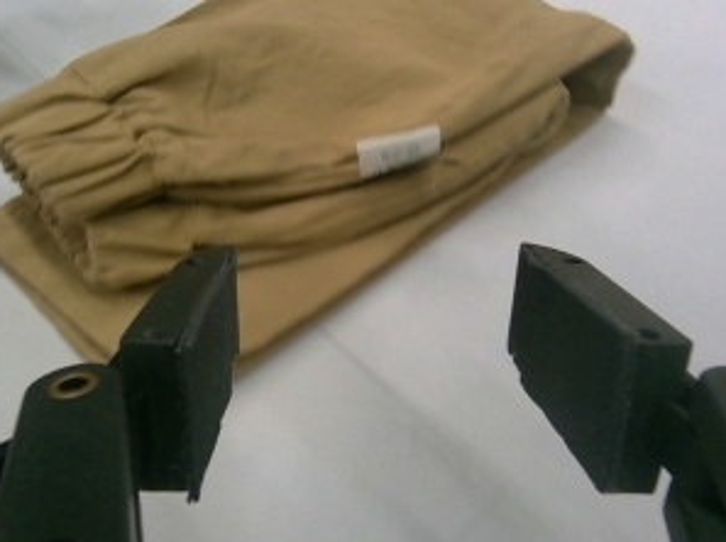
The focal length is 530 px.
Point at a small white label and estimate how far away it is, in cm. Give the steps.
Pixel: (394, 150)
Edges: (360, 159), (441, 143)
Span in the image = √((441 - 360)² + (159 - 143)²) = 83 px
True span ≈ 2.7 cm
Depth = focal length · true span / span in the image = 530 · 2.7 / 83 = 17.2 cm
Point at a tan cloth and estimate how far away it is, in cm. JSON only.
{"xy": [177, 150], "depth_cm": 16.9}
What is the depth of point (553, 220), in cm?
18.8
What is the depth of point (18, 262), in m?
0.200
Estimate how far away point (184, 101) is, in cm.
18.4
